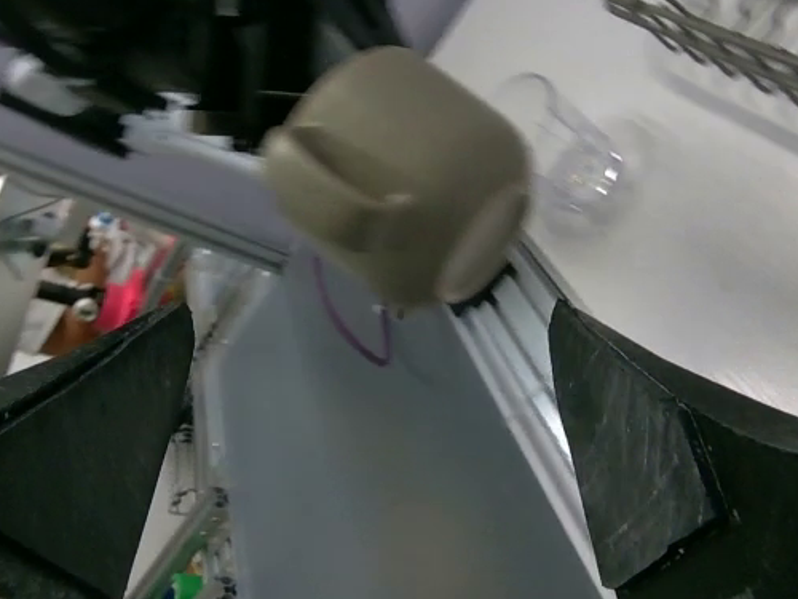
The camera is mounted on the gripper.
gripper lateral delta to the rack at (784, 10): 26.2 cm right
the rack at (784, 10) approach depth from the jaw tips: 29.8 cm
